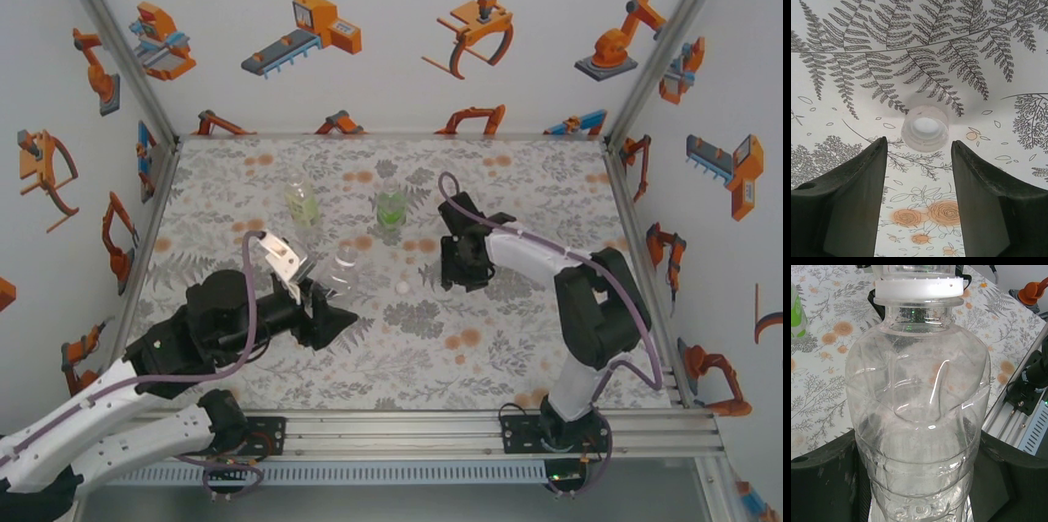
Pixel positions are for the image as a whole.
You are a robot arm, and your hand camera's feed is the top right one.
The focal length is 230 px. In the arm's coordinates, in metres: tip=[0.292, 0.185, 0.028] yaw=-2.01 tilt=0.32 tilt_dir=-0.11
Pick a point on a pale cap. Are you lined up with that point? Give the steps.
Pale cap: pixel (924, 127)
Where the gripper would land: (920, 132)
Error right in the picture ≈ 0.003 m
Error up in the picture ≈ 0.004 m
Picture right, in the arm's axes = (cos(yaw), sin(yaw)) = (cos(-2.01), sin(-2.01)) = (-0.425, -0.905)
Picture up, in the arm's axes = (-sin(yaw), cos(yaw)) = (0.905, -0.425)
Move = error right * picture right + error up * picture up = 0.003 * (-0.425, -0.905) + 0.004 * (0.905, -0.425) = (0.002, -0.004) m
Goal = tip + move = (0.292, 0.185) + (0.002, -0.004) = (0.294, 0.181) m
Length of the move = sqrt(0.002^2 + (-0.004)^2) = 0.004 m
Lined up (within 0.02 m)? 0.004 < 0.02, so yes
